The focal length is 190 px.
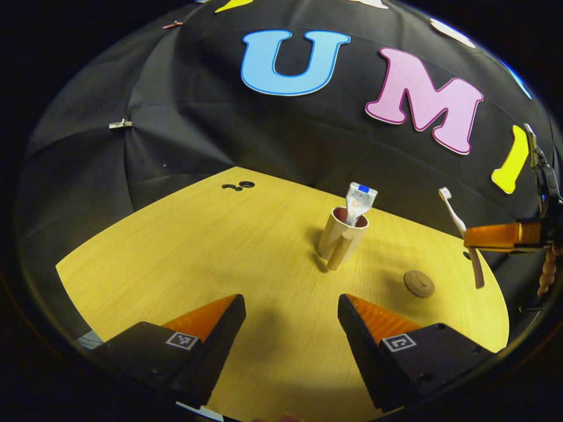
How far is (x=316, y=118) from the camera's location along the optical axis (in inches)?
18.91

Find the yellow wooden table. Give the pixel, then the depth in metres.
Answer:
(224, 258), 0.324 metres

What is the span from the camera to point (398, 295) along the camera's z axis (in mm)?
280

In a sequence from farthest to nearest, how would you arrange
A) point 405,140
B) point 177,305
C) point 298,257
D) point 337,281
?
point 405,140
point 298,257
point 337,281
point 177,305

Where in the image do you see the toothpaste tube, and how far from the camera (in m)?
[359, 202], 0.288 m

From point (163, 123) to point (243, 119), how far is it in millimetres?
329

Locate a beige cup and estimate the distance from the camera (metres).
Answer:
(341,238), 0.282 metres

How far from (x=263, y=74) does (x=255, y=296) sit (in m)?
0.639

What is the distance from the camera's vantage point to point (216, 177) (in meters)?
0.623

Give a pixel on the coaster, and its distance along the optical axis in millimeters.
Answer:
(419, 283), 301 millimeters

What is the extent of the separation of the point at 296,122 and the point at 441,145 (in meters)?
0.446

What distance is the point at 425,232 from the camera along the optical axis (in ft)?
1.622

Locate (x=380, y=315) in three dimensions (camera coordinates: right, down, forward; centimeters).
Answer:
(6.5, 7.9, 9.4)

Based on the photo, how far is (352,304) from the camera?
0.117 metres

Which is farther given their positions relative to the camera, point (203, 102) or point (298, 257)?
point (203, 102)

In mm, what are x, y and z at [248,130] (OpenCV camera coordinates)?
(-116, -316, 588)

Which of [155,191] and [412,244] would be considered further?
[155,191]

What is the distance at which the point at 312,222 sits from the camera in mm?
465

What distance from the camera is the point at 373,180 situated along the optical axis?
532 mm

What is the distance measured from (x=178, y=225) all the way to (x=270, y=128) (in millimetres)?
431

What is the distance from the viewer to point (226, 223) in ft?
1.357
